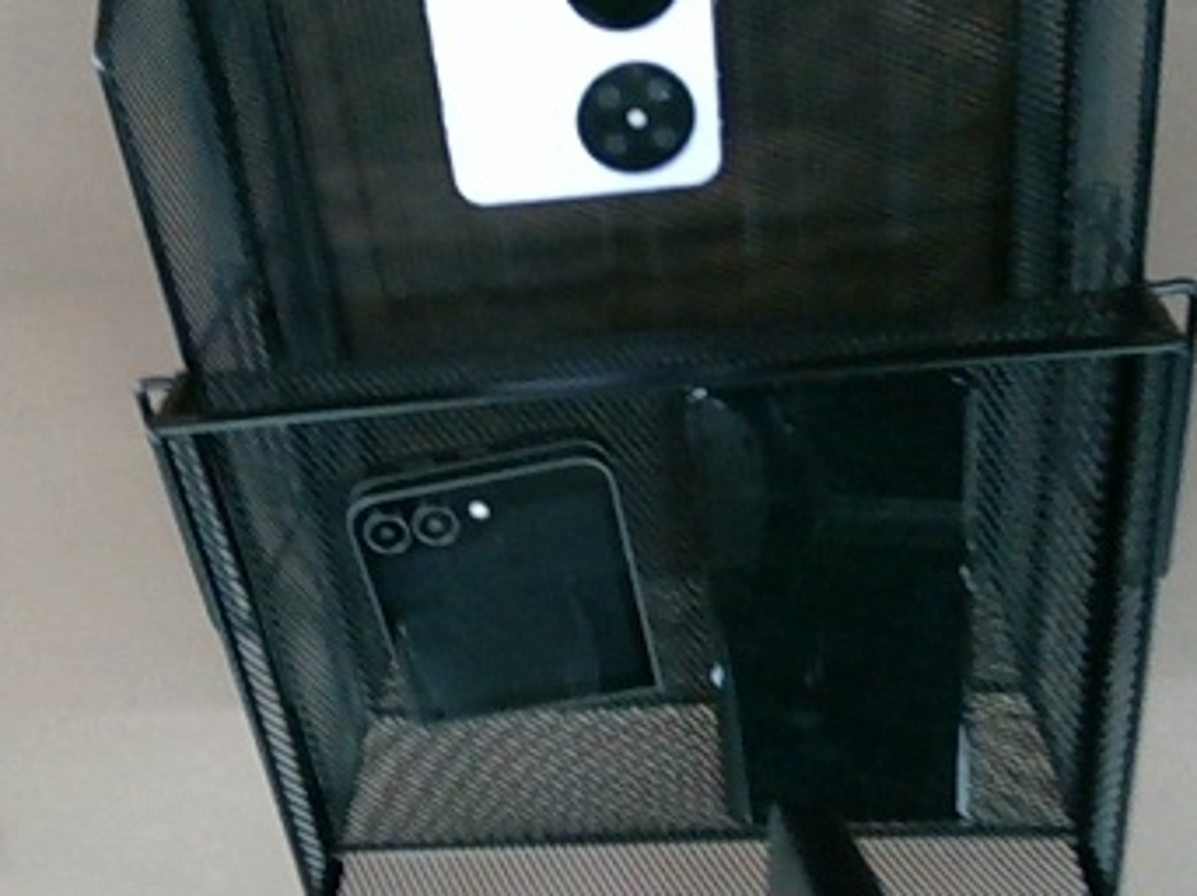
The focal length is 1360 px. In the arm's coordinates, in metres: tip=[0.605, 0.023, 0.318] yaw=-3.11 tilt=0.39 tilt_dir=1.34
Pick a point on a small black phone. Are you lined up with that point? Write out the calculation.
Small black phone: at (491, 558)
Going straight down, the gripper lands at: (533, 73)
Gap right in the image ≈ -0.003 m
Gap up in the image ≈ -0.095 m
Image right, in the arm's axes = (cos(yaw), sin(yaw)) = (cos(-3.11), sin(-3.11)) = (-1.000, -0.032)
Image up, in the arm's axes = (-sin(yaw), cos(yaw)) = (0.032, -1.000)
Move = gap right * image right + gap up * image up = -0.003 * (-1.000, -0.032) + (-0.095) * (0.032, -1.000) = (0.000, 0.095) m
Goal = tip + move = (0.605, 0.023) + (0.000, 0.095) = (0.605, 0.118) m
Distance to move = sqrt(0.000^2 + 0.095^2) = 0.095 m
Lined up (within 0.02 m)? 0.095 >= 0.02, so no
